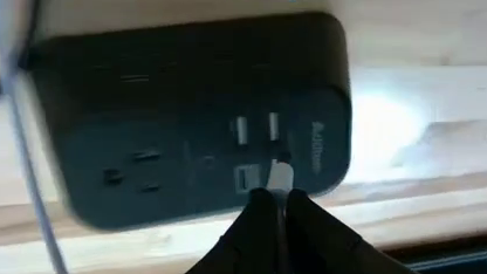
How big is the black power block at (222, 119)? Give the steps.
True span ≈ 11.5 cm
Edge pixels: (51, 137), (350, 106)
Span in the image = √((350 − 51)² + (137 − 106)²) = 301 px
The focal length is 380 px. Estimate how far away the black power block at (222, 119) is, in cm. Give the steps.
Depth = focal length × true span / span in the image = 380 × 11.5 / 301 = 14.5 cm
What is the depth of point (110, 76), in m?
0.14
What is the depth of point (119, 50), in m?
0.15
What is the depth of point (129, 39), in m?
0.15
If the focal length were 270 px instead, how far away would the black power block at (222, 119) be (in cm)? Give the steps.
Depth = focal length × true span / span in the image = 270 × 11.5 / 301 = 10.3 cm
